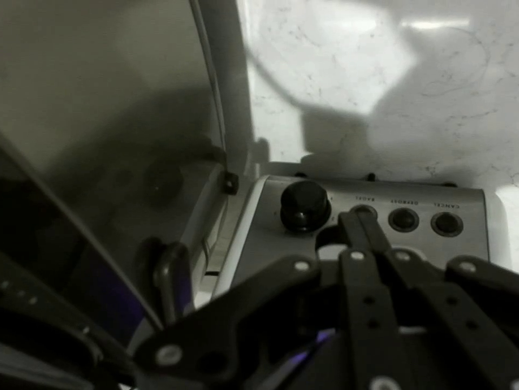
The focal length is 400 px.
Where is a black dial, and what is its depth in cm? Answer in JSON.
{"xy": [305, 210], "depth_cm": 22.2}
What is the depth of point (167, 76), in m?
0.142
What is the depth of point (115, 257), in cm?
12.6
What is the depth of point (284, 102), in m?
0.236
